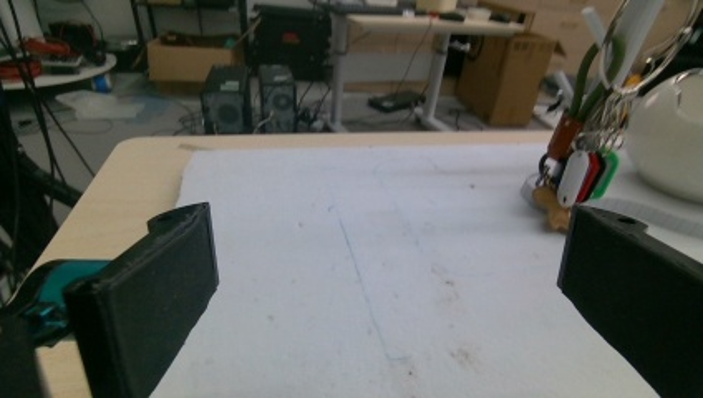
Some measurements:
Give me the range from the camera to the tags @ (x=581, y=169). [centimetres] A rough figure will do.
Roughly 29 centimetres.
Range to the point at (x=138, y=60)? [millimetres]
Somewhere near 2478 millimetres.
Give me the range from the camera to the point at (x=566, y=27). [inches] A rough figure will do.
Somewhere near 88 inches.
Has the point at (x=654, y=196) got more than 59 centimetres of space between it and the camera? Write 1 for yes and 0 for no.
0
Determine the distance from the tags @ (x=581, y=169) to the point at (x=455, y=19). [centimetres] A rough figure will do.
175 centimetres or so.
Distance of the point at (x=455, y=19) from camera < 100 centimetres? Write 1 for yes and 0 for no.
0
